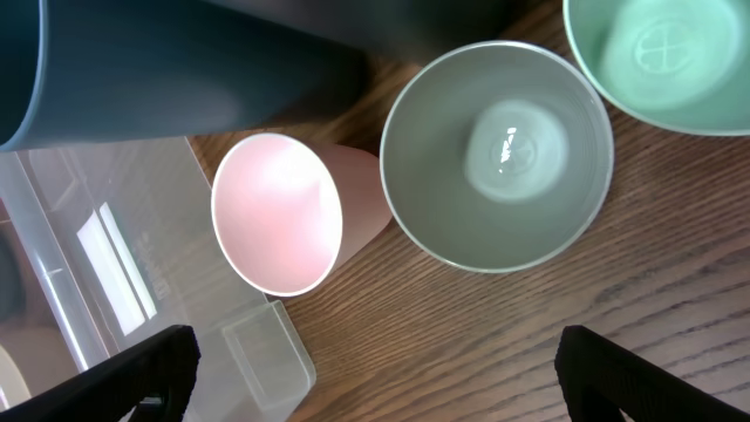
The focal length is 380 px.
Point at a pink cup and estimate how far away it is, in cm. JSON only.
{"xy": [300, 210], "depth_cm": 22.3}
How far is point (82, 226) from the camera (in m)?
0.40
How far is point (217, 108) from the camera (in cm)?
14.1
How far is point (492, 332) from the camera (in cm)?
22.0
